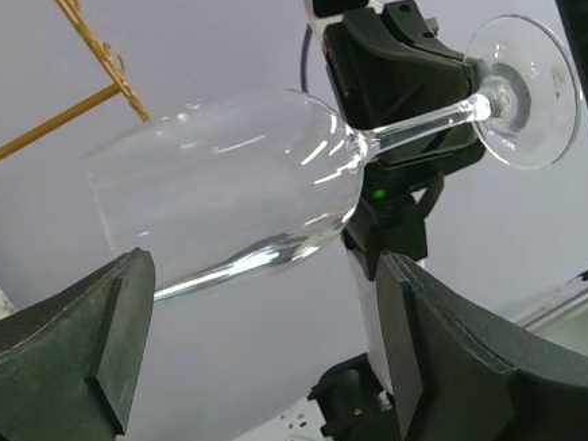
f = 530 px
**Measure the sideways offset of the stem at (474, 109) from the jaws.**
8.9 cm right.

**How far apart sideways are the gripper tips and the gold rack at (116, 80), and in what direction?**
13.9 cm left.

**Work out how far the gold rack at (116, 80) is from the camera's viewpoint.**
45.0 cm.

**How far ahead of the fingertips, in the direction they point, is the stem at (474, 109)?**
9.9 cm.

